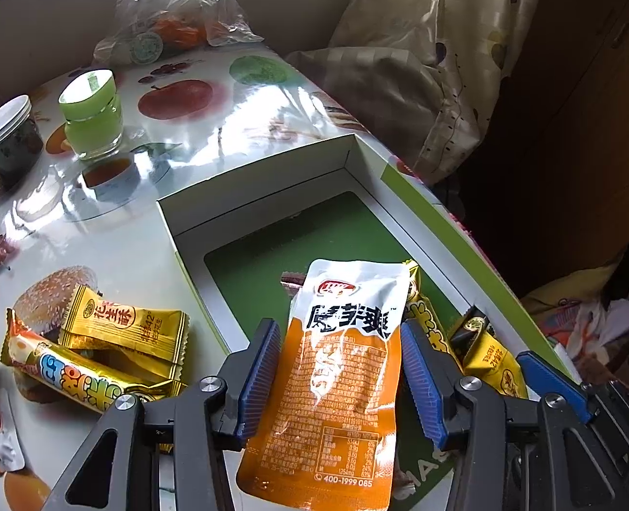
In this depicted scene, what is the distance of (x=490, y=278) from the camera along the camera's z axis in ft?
0.525

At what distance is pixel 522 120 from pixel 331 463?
822mm

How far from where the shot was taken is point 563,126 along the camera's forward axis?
0.503 metres

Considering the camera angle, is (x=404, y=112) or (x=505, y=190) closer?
(x=404, y=112)

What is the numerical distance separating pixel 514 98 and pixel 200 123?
0.702 metres

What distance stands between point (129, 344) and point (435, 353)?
0.135 metres

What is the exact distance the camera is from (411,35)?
18.19 inches

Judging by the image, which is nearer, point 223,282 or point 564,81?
point 223,282

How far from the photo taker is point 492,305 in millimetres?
166

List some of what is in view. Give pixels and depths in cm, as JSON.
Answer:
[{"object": "orange pouch", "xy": [334, 390], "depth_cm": 10.5}, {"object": "tabletop", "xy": [111, 240], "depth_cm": 16.7}]

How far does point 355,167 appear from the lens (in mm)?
221

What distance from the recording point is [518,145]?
24.83 inches

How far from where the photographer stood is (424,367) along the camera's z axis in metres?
0.084

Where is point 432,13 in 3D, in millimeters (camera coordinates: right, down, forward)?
(201, -434, 370)

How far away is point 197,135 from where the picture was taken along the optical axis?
9.06 inches

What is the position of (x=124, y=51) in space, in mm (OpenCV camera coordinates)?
(-260, -267, 267)

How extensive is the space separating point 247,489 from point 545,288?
2.967 feet

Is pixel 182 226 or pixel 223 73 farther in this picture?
pixel 223 73
